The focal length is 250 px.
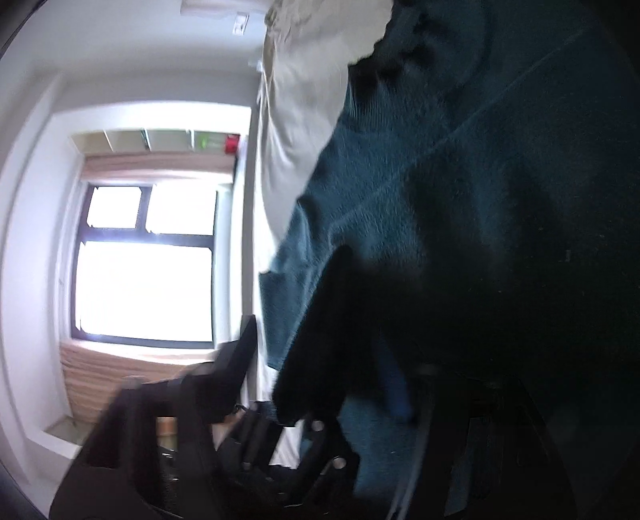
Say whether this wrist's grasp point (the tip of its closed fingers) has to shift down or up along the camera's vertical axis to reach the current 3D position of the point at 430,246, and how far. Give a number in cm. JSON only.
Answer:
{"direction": "up", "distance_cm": 4.2}

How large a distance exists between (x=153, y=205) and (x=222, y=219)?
0.837 metres

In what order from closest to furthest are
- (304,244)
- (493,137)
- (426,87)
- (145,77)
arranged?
1. (493,137)
2. (426,87)
3. (304,244)
4. (145,77)

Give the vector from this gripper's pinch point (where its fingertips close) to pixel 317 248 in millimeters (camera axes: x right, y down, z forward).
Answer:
(1, -45, 127)

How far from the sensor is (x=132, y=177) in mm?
1970

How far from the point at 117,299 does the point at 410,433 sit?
2805 mm

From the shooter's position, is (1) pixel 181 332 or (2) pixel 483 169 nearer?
(2) pixel 483 169

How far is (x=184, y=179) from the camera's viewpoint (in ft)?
7.326

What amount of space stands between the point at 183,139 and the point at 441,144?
102.40 inches

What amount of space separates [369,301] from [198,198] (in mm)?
2711

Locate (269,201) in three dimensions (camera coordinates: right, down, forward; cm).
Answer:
(-9.4, -11.5, 50.1)

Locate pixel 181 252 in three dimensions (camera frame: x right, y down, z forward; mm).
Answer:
(-1381, -46, 2327)

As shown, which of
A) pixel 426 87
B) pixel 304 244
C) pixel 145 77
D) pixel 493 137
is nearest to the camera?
pixel 493 137

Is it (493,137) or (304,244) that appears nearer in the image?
(493,137)

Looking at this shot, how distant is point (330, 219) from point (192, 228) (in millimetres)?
2539

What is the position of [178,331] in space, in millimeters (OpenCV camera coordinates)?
(-1363, 746, 2154)

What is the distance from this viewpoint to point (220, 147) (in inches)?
88.10

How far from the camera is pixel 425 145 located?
4.94 inches

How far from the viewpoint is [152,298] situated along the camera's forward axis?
2.119 m

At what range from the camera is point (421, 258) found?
132mm

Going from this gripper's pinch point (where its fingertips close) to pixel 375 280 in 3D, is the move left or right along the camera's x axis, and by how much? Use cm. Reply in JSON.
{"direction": "right", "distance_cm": 4.1}

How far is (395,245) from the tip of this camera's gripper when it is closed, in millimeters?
70

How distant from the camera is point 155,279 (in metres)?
2.170

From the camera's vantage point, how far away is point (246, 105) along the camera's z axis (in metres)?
1.646

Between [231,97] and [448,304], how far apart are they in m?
2.108

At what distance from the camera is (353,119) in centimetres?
20.1
